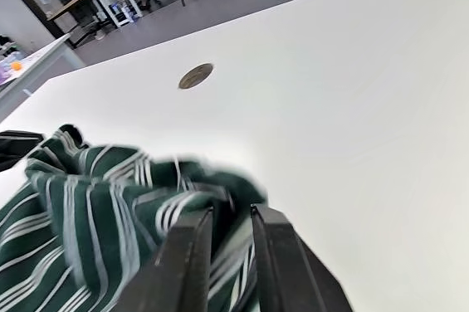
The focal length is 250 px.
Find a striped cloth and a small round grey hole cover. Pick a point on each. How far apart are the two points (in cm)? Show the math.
Striped cloth: at (81, 207), depth ≈ 18.5 cm
Small round grey hole cover: at (202, 71), depth ≈ 37.4 cm
Offset across the image ≈ 19.0 cm
Depth offset = 37.4 - 18.5 = 18.9 cm
Total distance = √(offset across the image² + depth offset²) = √(19.0² + 18.9²) = 26.8 cm
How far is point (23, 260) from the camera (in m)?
0.208
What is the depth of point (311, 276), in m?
0.063
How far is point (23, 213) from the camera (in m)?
0.222
